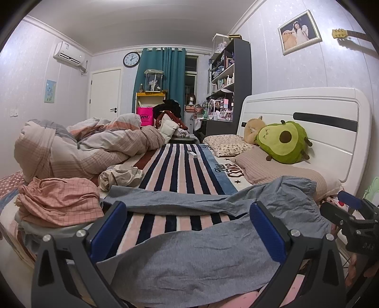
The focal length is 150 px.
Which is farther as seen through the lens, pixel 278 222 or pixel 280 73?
pixel 280 73

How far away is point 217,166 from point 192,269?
729 millimetres

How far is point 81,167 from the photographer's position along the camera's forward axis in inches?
21.04

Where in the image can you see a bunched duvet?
(82, 147)

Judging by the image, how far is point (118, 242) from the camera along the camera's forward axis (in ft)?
0.956

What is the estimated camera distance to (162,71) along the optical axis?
2744 mm

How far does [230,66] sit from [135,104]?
206.3cm

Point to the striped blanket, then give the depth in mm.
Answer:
(187,171), 840 mm

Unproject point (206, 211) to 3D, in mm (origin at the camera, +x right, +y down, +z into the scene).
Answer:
(58, 165, 443)

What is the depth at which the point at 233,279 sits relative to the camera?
0.755 feet

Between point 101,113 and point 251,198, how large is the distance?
3.611 metres

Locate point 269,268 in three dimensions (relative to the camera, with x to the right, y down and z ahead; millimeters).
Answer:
(198, 264, 238)

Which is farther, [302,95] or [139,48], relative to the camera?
[139,48]

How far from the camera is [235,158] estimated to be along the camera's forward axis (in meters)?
0.989

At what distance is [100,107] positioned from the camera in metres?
2.887

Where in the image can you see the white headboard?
(308, 106)

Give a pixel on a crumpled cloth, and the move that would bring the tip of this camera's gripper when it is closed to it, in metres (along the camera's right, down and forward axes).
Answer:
(120, 175), offset (-0.268, 0.028, 0.404)

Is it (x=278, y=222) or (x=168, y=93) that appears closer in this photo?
(x=278, y=222)

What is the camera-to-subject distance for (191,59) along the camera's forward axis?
2.872 meters

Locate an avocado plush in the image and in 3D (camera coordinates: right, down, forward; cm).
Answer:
(281, 141), at (56.9, -10.7, 74.9)

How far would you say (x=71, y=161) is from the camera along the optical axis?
494 millimetres

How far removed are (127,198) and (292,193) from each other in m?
0.602
